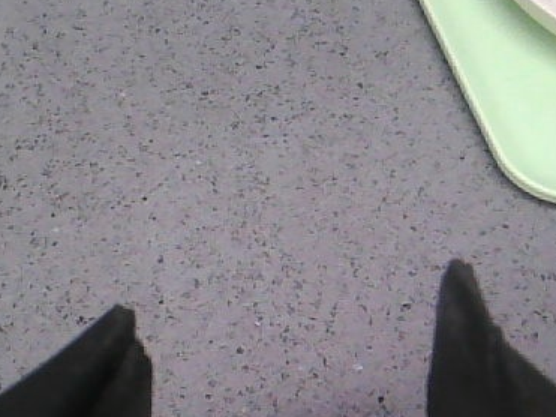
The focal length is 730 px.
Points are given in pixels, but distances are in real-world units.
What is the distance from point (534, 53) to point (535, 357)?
0.163 metres

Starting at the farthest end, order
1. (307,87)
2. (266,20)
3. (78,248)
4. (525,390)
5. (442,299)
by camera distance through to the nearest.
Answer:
(266,20), (307,87), (78,248), (442,299), (525,390)

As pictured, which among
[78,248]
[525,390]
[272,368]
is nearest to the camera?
[525,390]

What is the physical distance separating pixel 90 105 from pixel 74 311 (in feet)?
0.356

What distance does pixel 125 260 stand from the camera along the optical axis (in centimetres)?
32.6

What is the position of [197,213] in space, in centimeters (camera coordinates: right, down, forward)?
(-3.7, 0.2, 33.6)

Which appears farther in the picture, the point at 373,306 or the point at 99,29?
the point at 99,29

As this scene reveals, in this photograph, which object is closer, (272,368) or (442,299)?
(442,299)

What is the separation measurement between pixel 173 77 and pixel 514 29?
0.592ft

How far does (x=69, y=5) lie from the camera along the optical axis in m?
0.402

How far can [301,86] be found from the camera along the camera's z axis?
372mm

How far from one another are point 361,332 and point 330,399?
0.102 ft

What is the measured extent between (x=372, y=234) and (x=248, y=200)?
2.34 inches

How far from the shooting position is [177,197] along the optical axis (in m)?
0.341

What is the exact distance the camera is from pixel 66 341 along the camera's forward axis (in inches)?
12.13

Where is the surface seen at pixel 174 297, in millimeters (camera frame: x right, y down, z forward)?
(-44, 38, 316)

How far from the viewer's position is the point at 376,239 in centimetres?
32.8

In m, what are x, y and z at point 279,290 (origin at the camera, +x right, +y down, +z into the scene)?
(0.001, 0.035, 0.317)

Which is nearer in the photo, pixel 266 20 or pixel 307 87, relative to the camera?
pixel 307 87

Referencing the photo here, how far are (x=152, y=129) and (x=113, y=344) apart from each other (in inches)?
10.52

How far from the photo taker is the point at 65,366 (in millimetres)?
94

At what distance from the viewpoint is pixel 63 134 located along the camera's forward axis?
36.0 cm

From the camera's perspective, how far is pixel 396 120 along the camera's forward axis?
0.360 m
